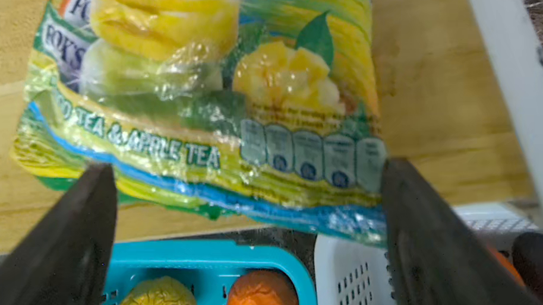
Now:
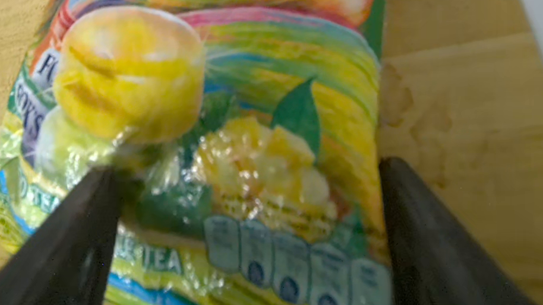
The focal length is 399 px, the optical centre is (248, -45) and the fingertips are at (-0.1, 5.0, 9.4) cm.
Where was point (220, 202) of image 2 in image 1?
[251, 110]
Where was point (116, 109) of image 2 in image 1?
[165, 38]
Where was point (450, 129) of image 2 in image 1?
[397, 53]
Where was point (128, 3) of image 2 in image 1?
out of view
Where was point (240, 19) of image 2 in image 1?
out of view
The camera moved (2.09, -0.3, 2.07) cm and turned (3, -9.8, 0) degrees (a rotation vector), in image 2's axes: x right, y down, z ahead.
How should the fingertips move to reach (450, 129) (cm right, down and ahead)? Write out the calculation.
Same point in image 1: (397, 53)
Lens distortion: small, but non-square pixels can throw off triangulation
Depth by eye ≈ 9.7 cm
Right of the camera ≈ 4.9 cm
Down from the camera ≈ 4.0 cm
Offset = (right, down, depth) − fingertips = (4.9, 4.0, 9.7) − (-0.1, 5.0, 9.4) = (5.0, -1.0, 0.3) cm
If I closed now, would that point be between the fingertips? maybe
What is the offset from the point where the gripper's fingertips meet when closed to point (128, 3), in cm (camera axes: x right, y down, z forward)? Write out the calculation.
Same point in image 1: out of view, so can't triangulate
Depth by eye ≈ 10.1 cm
Right of the camera = (x − centre x) × depth ÷ focal length = (128 − 248) × 10.1 ÷ 399 = -3.0 cm
Down from the camera = (y − centre y) × depth ÷ focal length = (3 − (-45)) × 10.1 ÷ 399 = 1.2 cm
Offset = (right, down, depth) − fingertips = (-3.0, 1.2, 10.1) − (-0.1, 5.0, 9.4) = (-2.9, -3.8, 0.7) cm
If I closed now, would that point be between the fingertips? no
